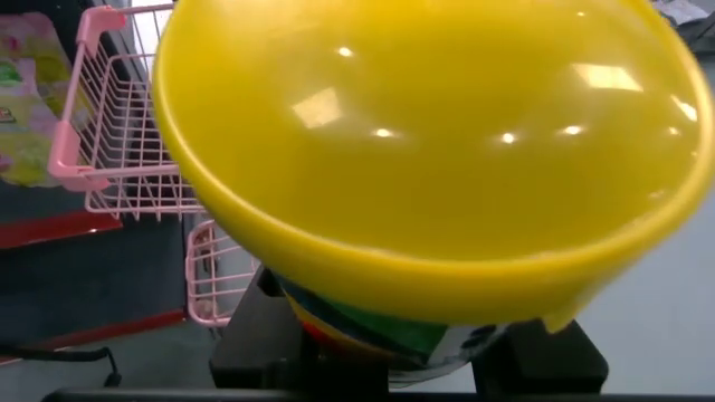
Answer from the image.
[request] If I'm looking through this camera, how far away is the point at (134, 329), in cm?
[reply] 90.1 cm.
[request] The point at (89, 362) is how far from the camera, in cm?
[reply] 93.4 cm.
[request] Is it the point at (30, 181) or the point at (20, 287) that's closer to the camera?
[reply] The point at (30, 181).
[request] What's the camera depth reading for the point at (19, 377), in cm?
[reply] 90.1 cm.
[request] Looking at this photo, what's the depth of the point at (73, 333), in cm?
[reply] 85.7 cm.
